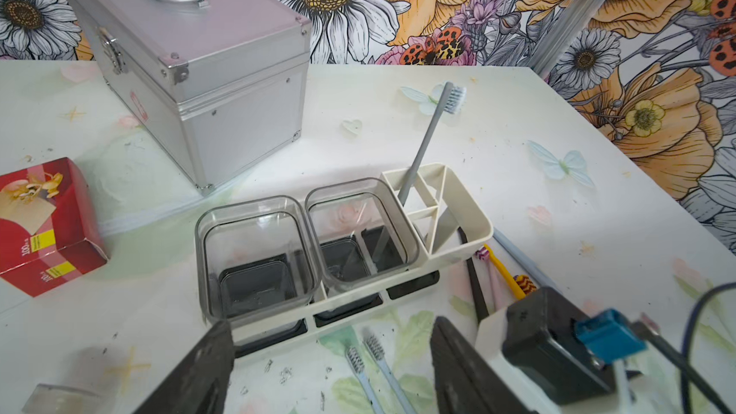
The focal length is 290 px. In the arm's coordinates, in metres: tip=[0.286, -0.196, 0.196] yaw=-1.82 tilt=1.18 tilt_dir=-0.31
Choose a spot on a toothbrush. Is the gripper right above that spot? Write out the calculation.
Toothbrush: pixel (356, 362)
Going straight down, the gripper lands at: (298, 396)
Error right in the image ≈ 0.050 m
Error up in the image ≈ 0.024 m
Image right, in the arm's axes = (cos(yaw), sin(yaw)) = (cos(-1.82), sin(-1.82)) = (-0.247, -0.969)
Image up, in the arm's axes = (-sin(yaw), cos(yaw)) = (0.969, -0.247)
Move = error right · image right + error up · image up = 0.050 · (-0.247, -0.969) + 0.024 · (0.969, -0.247) = (0.011, -0.054) m
Target = tip + move = (0.286, -0.196) + (0.011, -0.054) = (0.297, -0.250) m
Length of the move = √(0.011² + (-0.054)²) = 0.055 m
Lined up (within 0.02 m)? 0.055 ≥ 0.02, so no
